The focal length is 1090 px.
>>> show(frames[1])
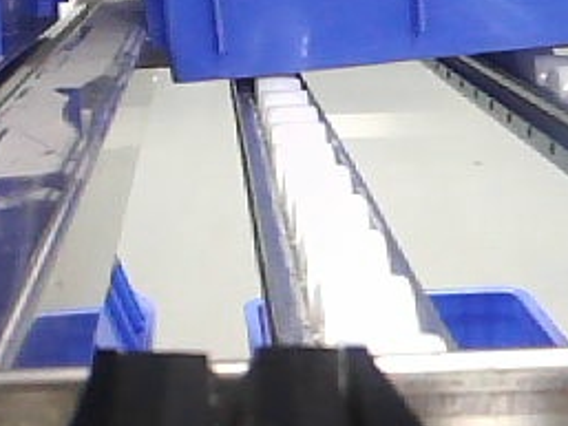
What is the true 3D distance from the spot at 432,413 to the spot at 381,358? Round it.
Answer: 1 centimeter.
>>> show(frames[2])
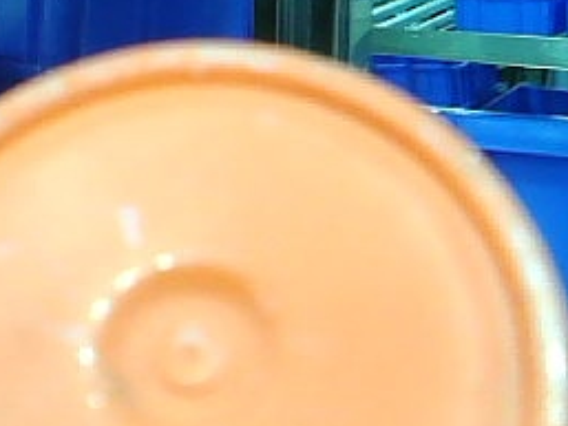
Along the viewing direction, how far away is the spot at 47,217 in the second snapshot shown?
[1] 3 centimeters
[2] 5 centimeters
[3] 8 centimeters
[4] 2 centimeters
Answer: 3
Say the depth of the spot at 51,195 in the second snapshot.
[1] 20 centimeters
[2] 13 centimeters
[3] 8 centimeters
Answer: 3
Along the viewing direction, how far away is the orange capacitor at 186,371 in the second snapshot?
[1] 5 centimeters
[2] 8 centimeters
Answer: 2
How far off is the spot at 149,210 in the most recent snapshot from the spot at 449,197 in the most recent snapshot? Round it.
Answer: 2 centimeters.
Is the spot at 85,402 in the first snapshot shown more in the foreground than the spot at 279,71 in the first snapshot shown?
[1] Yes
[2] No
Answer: 1
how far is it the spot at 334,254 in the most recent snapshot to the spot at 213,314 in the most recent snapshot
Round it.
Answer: 1 centimeter.
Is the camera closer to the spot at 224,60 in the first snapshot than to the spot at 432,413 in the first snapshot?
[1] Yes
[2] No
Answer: 2
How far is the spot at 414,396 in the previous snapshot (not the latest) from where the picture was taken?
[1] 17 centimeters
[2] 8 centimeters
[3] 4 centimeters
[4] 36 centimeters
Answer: 1
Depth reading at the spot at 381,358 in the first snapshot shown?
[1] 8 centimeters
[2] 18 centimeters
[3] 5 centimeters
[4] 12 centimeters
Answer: 2
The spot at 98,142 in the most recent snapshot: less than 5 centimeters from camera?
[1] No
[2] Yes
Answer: 1
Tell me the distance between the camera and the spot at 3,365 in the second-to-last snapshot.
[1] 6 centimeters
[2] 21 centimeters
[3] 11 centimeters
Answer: 2
